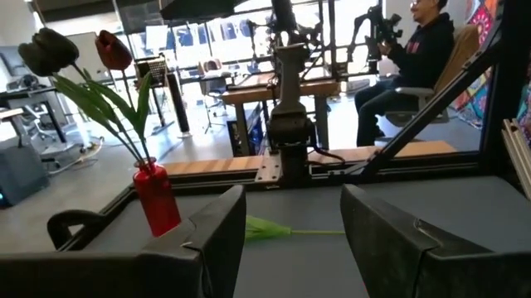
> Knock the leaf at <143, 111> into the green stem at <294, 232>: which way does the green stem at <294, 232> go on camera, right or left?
Right
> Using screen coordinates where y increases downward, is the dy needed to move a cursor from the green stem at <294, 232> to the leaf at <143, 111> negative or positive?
Negative
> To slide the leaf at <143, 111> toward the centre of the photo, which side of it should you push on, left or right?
Left
